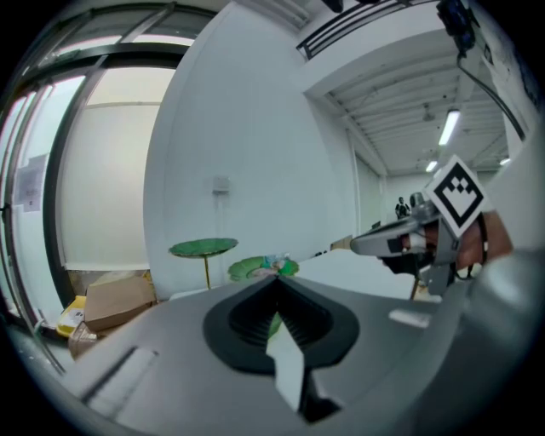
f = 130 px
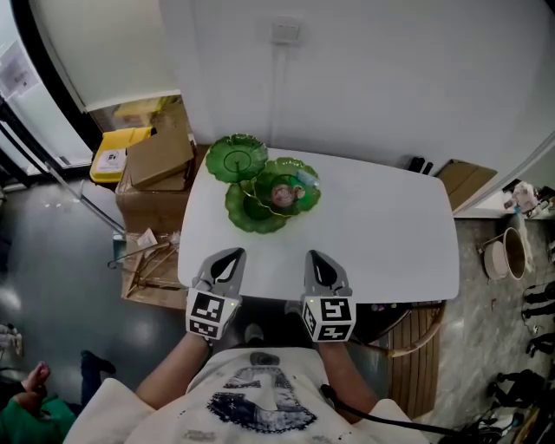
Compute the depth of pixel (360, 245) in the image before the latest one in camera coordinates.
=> 5.9 in.
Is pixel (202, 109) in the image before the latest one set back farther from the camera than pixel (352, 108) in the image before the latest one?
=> No.
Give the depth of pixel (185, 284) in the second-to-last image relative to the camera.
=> 19.9 in.
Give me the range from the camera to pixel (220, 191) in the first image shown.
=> 24.8 in.
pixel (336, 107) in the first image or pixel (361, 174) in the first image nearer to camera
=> Pixel (336, 107) in the first image.
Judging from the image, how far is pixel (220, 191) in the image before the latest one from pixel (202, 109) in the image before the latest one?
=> 20.0 in.
